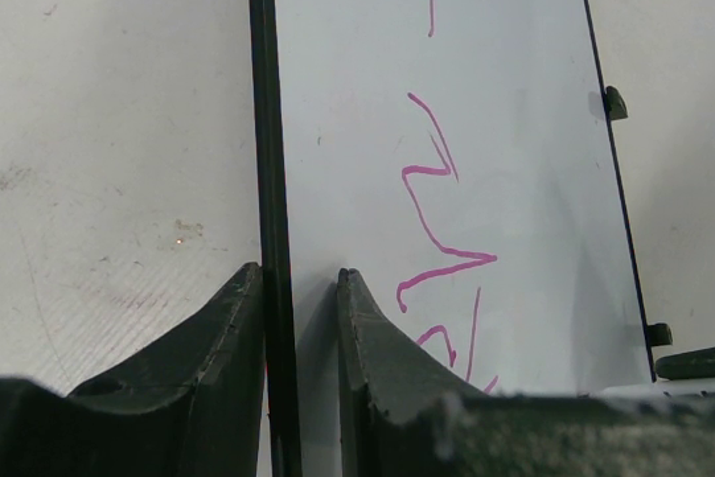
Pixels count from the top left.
Q: how far left or right do the fingers have to go to be in line with the whiteboard seen at <453, 180>
Report lengths in cm. Positive means right.
A: 5.2
Q: How far back from the lens is the whiteboard seen at <453, 180> (cm)?
A: 20.2
